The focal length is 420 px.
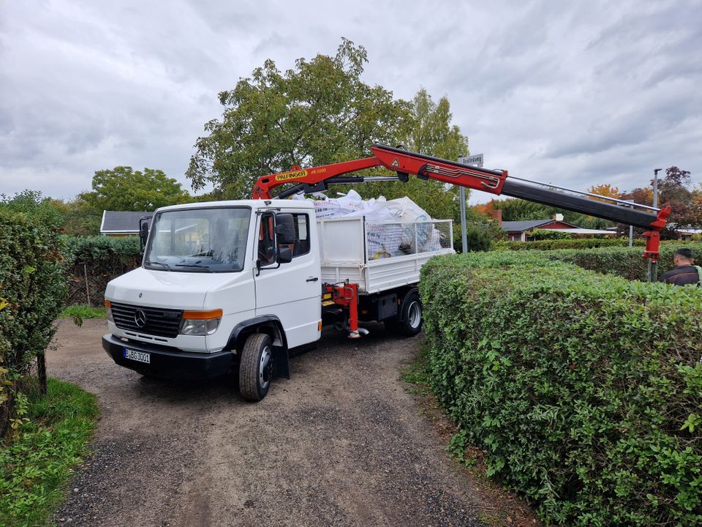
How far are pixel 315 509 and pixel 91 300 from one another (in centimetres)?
1095

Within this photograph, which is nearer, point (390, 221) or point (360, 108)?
point (390, 221)

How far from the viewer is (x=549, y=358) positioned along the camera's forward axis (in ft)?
9.39

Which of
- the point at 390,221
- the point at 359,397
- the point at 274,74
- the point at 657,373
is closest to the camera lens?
the point at 657,373

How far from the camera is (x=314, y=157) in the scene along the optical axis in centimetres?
1180

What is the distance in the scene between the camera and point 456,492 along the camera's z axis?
10.7 feet

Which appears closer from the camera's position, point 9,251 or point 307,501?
point 307,501

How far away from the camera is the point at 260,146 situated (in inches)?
463

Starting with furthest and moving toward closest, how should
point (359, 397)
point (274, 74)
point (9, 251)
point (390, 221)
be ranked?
point (274, 74)
point (390, 221)
point (359, 397)
point (9, 251)

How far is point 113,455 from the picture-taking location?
3840 mm

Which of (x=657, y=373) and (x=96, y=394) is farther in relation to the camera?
(x=96, y=394)

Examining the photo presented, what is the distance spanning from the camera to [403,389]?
5430 millimetres

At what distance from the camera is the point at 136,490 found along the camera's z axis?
3.36 meters

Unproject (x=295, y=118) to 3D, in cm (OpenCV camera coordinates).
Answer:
(-159, -411, 1181)

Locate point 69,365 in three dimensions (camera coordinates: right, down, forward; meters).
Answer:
(-4.43, 1.60, 6.53)

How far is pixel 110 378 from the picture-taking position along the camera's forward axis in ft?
19.2

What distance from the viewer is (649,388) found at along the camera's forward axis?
225cm

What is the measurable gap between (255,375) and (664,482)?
12.5ft

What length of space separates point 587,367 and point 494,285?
51.6 inches

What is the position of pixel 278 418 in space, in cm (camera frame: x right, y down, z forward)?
(-79, 171, 458)

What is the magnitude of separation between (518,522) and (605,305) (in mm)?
1623

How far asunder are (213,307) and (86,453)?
171 cm

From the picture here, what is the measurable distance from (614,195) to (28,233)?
53.3 metres
